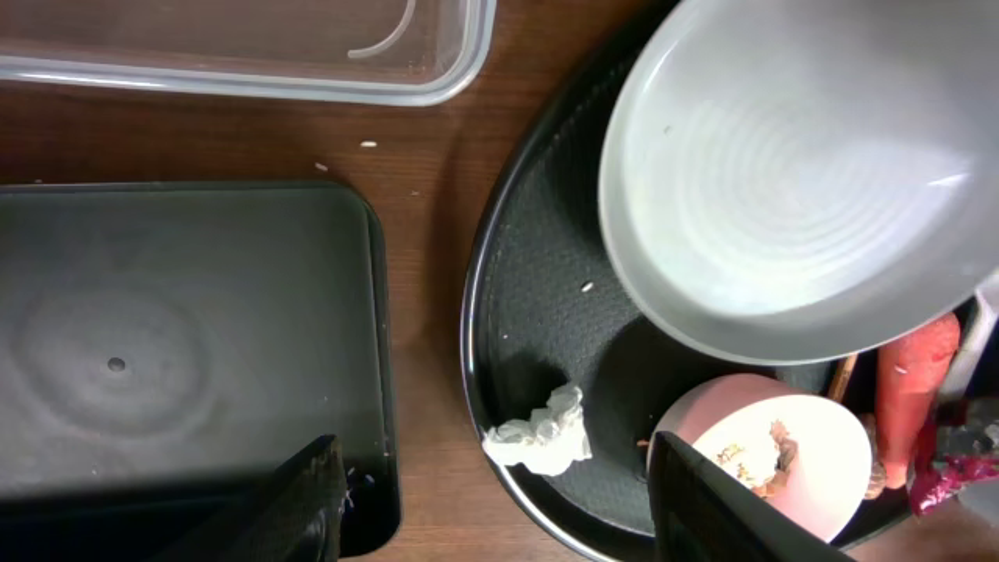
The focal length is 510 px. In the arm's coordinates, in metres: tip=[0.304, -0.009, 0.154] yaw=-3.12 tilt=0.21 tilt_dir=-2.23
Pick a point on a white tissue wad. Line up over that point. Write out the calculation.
White tissue wad: pixel (547, 442)
Spot straight below the gripper: (455, 254)
Error right in the picture ≈ 0.044 m
Error up in the picture ≈ -0.093 m
Picture right, in the arm's axes = (cos(yaw), sin(yaw)) = (cos(-3.12), sin(-3.12)) = (-1.000, -0.022)
Picture up, in the arm's axes = (-sin(yaw), cos(yaw)) = (0.022, -1.000)
Move = error right · picture right + error up · picture up = 0.044 · (-1.000, -0.022) + (-0.093) · (0.022, -1.000) = (-0.046, 0.092) m
Target = tip + move = (0.304, -0.009) + (-0.046, 0.092) = (0.258, 0.083) m
Length of the move = √((-0.046)² + 0.092²) = 0.103 m
Already lined up (within 0.02 m)? 0.103 ≥ 0.02, so no
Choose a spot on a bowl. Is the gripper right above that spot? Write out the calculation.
Bowl: pixel (729, 408)
Spot straight below the gripper: (455, 254)
Error right in the picture ≈ 0.135 m
Error up in the picture ≈ -0.075 m
Picture right, in the arm's axes = (cos(yaw), sin(yaw)) = (cos(-3.12), sin(-3.12)) = (-1.000, -0.022)
Picture up, in the arm's axes = (-sin(yaw), cos(yaw)) = (0.022, -1.000)
Move = error right · picture right + error up · picture up = 0.135 · (-1.000, -0.022) + (-0.075) · (0.022, -1.000) = (-0.137, 0.072) m
Target = tip + move = (0.304, -0.009) + (-0.137, 0.072) = (0.167, 0.063) m
Length of the move = √((-0.137)² + 0.072²) = 0.155 m
Lined up (within 0.02 m)? 0.155 ≥ 0.02, so no
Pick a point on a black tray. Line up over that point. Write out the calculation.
Black tray: pixel (556, 328)
Spot straight below the gripper: (455, 254)
Error right in the picture ≈ 0.053 m
Error up in the picture ≈ -0.041 m
Picture right, in the arm's axes = (cos(yaw), sin(yaw)) = (cos(-3.12), sin(-3.12)) = (-1.000, -0.022)
Picture up, in the arm's axes = (-sin(yaw), cos(yaw)) = (0.022, -1.000)
Move = error right · picture right + error up · picture up = 0.053 · (-1.000, -0.022) + (-0.041) · (0.022, -1.000) = (-0.054, 0.040) m
Target = tip + move = (0.304, -0.009) + (-0.054, 0.040) = (0.250, 0.031) m
Length of the move = √((-0.054)² + 0.040²) = 0.067 m
Already lined up (within 0.02 m)? 0.067 ≥ 0.02, so no
